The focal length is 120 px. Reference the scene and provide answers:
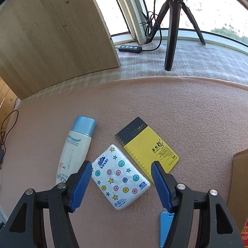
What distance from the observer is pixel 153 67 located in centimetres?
22.8

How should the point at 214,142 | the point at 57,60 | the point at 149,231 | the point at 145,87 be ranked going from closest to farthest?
the point at 149,231 → the point at 214,142 → the point at 145,87 → the point at 57,60

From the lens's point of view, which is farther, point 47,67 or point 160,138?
point 47,67

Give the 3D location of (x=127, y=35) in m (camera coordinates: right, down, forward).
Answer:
(0.011, -0.280, 0.296)

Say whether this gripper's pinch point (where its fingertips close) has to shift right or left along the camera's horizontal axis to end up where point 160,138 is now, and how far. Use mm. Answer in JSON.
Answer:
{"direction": "right", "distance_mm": 54}

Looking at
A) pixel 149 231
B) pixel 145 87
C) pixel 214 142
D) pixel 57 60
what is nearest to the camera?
pixel 149 231

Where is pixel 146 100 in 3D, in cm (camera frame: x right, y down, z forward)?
(3.8, -4.2, 19.7)

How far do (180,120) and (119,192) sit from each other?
0.432 feet

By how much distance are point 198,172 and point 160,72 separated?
19.0 cm

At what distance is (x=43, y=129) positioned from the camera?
0.255 m

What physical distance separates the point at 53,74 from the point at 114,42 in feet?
0.702

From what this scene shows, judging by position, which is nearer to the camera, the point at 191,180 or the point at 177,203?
the point at 177,203

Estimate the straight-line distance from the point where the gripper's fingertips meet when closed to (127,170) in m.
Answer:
0.012

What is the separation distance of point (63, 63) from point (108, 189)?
31.8cm

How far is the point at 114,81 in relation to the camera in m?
0.235

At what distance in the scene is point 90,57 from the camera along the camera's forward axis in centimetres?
24.2

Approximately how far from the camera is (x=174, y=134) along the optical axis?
0.159 metres

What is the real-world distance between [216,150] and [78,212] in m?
0.241

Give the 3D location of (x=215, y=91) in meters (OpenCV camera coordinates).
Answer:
(0.168, -0.063, 0.164)

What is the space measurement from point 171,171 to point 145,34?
1.005 feet

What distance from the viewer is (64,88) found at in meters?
0.297

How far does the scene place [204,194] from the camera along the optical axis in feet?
0.202

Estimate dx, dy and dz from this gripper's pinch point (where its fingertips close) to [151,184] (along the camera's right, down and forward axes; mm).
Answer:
(39, 36, 14)

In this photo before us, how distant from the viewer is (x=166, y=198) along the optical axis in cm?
6.6

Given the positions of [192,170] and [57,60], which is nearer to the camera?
[192,170]

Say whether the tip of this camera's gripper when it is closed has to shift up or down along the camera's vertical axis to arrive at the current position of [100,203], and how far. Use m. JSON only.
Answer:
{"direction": "down", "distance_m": 0.074}

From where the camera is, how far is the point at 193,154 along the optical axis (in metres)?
0.139
